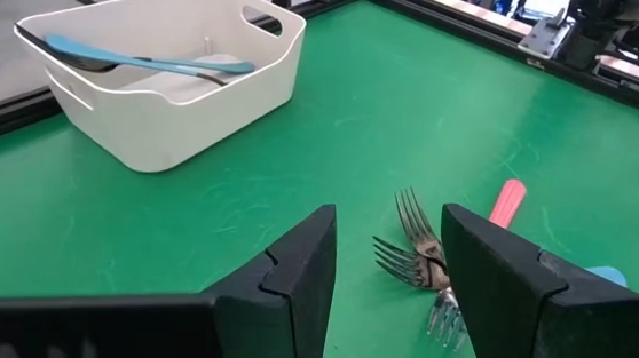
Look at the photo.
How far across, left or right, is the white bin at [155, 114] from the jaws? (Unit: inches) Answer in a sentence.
The off-center distance of the white bin at [155, 114] from the gripper centerline is 5.9 in to the left.
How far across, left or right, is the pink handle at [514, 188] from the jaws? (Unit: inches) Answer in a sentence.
The off-center distance of the pink handle at [514, 188] from the gripper centerline is 5.2 in to the right.
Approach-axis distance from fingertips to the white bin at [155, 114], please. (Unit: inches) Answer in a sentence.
The white bin at [155, 114] lies ahead of the gripper tips, along the gripper axis, by 6.0 in.
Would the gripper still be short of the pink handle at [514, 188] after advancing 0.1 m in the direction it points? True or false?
True.
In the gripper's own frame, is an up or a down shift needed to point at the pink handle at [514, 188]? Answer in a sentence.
In the tool frame, the vertical direction toward the pink handle at [514, 188] is down.
